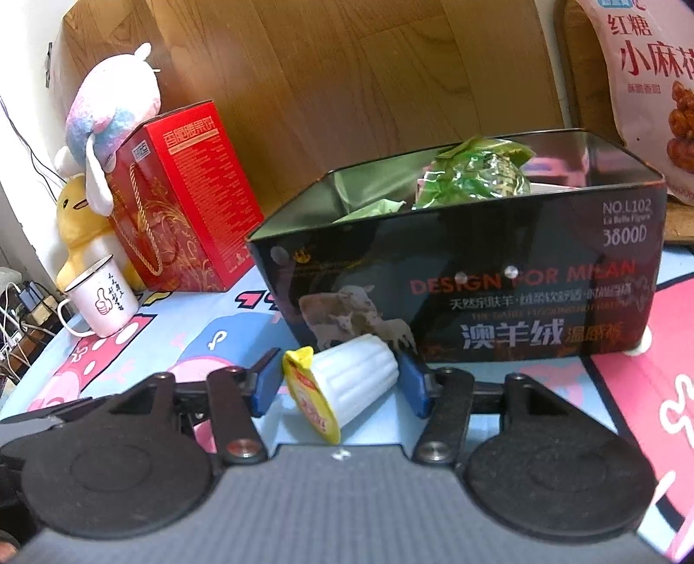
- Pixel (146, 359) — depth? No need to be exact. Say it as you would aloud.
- Twenty-seven centimetres.
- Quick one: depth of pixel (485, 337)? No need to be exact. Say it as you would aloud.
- Fourteen centimetres.
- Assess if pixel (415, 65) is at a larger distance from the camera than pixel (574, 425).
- Yes.
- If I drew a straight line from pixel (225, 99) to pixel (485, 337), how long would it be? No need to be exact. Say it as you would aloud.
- Thirty-eight centimetres.
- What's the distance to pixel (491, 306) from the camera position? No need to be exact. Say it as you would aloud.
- Thirteen centimetres.
